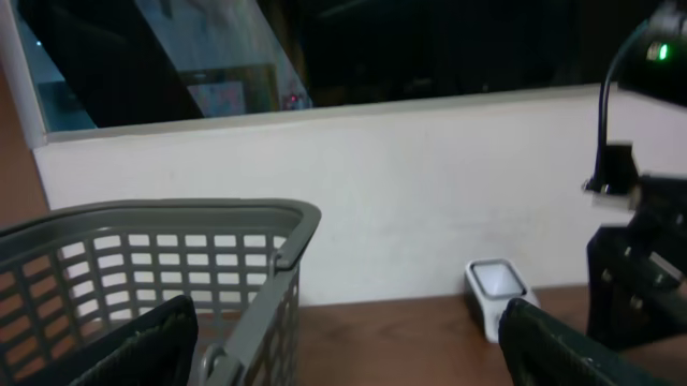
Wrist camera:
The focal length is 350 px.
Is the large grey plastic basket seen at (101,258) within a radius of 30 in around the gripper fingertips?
yes
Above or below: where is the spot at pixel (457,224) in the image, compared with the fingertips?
above
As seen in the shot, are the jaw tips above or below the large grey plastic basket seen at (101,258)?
below
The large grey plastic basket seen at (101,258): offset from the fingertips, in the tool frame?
left 11.9 in; down 7.4 in; forward 10.8 in
